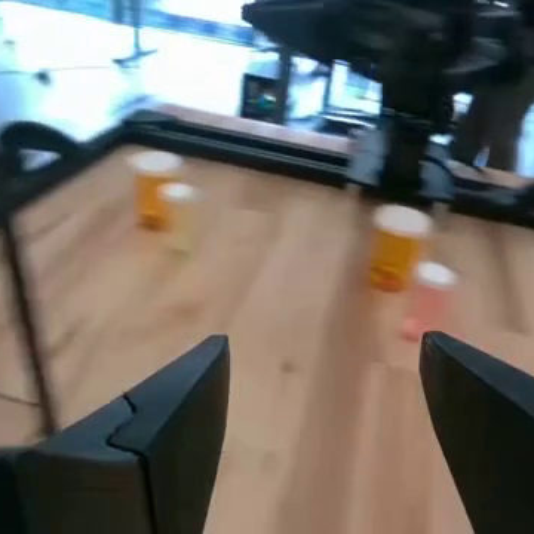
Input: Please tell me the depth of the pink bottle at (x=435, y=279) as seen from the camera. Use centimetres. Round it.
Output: 35 cm
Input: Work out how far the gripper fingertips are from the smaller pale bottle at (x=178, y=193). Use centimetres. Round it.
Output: 33 cm
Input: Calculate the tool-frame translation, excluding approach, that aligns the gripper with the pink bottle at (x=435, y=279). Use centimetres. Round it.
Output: 10 cm to the right / 7 cm down
